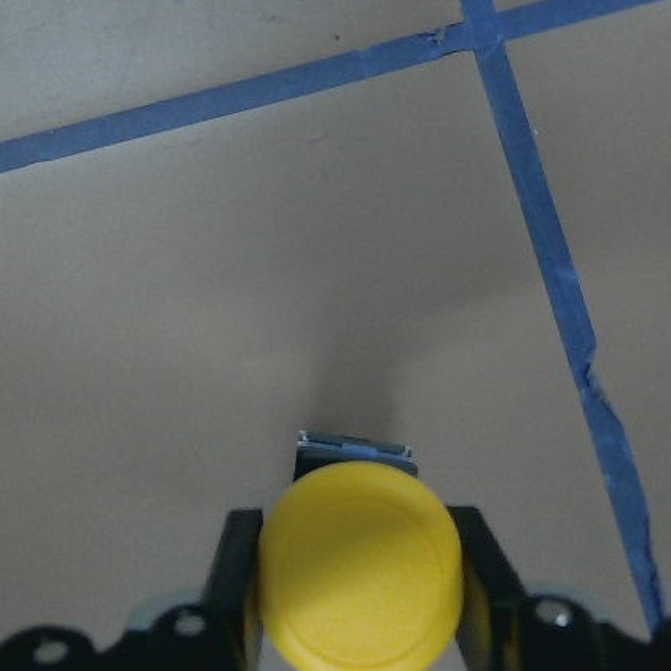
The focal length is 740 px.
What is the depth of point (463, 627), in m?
0.148
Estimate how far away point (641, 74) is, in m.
0.234
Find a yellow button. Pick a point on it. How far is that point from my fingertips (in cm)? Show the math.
Where the fingertips would meet: pixel (351, 555), depth ≈ 16.0 cm
Yellow button: pixel (359, 544), depth ≈ 14.1 cm
Ahead = object depth - fingertip depth = 14.1 - 16.0 = -1.9 cm
Right of the fingertips ≈ 0.0 cm
Down from the fingertips ≈ -0.9 cm
Straight-line distance = √(ahead² + right² + down²) = √((-1.9)² + 0.0² + (-0.9)²) = 2.1 cm
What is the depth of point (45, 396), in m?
0.231
